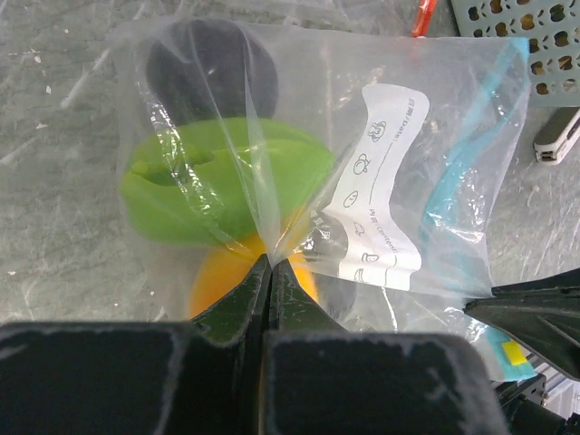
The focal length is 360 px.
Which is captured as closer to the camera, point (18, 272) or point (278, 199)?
point (278, 199)

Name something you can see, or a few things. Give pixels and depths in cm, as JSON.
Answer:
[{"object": "white label", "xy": [381, 191], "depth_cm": 16.9}]

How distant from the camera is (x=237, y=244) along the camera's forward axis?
6.20 inches

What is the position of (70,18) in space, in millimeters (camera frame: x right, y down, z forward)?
(-123, -113, 198)

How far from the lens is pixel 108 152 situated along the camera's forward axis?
0.216 meters

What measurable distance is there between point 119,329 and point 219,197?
4.79 inches

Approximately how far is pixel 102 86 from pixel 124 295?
13.2 centimetres

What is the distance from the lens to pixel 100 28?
0.206 metres

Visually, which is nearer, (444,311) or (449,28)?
(444,311)

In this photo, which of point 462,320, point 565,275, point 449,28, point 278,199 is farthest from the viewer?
point 449,28

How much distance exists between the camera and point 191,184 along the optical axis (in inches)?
6.11

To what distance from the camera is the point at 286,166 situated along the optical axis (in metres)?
0.154

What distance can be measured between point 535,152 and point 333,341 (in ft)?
1.945

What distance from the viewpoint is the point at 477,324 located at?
221 mm

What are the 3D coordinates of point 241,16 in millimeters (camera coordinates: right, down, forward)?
(-34, -144, 250)

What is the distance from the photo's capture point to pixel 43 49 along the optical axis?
0.193 m

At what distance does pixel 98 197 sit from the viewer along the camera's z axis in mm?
217

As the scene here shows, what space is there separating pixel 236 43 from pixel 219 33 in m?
0.012
